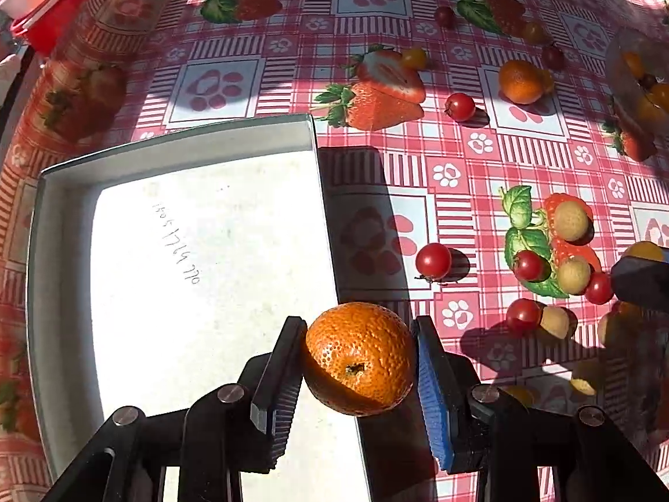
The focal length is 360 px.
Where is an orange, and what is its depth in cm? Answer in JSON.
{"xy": [360, 354], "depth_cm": 9.6}
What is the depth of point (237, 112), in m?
0.24
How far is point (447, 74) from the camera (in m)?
0.27
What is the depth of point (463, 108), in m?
0.24
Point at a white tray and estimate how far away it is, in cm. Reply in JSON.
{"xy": [147, 325], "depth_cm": 19.2}
